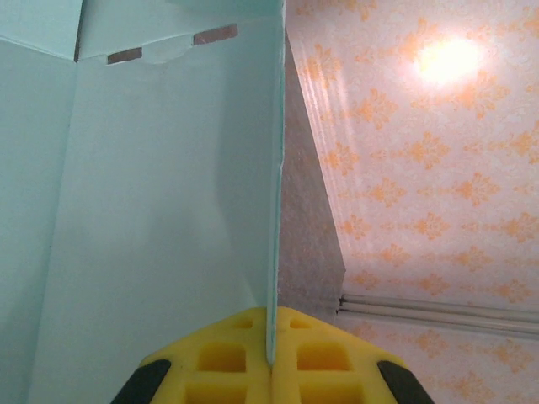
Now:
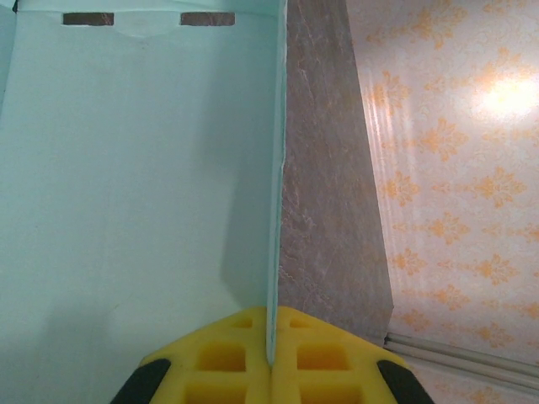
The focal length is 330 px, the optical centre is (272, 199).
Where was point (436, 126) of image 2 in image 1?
[369, 96]
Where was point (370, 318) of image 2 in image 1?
[322, 283]
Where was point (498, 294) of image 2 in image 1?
[434, 247]
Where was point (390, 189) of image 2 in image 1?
[332, 160]
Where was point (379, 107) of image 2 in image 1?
[314, 80]
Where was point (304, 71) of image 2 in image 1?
hidden
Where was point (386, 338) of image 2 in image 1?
[342, 300]
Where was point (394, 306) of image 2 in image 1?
[346, 270]
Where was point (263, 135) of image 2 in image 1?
[174, 123]
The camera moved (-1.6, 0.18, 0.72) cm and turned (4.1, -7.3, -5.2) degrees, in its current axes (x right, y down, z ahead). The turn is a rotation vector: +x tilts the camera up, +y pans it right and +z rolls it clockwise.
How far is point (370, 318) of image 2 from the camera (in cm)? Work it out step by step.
Match in image 1: (322, 283)
Lens distortion: small
Corrected for the turn = (322, 283) rotated by (-4.1, 7.3, 5.2) degrees = (358, 318)
Disparity in x = 358 - 370 = -12 px
Pixels from centre = 358 - 272 = 86 px
Depth = (focal length * move right - pixels from centre * move ahead) / disparity = (330 * (-1.6) - 86 * 0.72) / (-12) = (-528 - 61.92) / (-12) = -589.92 / (-12) = 49.2 cm
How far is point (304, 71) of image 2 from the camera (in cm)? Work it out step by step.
Match in image 1: hidden, so can't triangulate
Depth by eye ≈ 31.2 cm
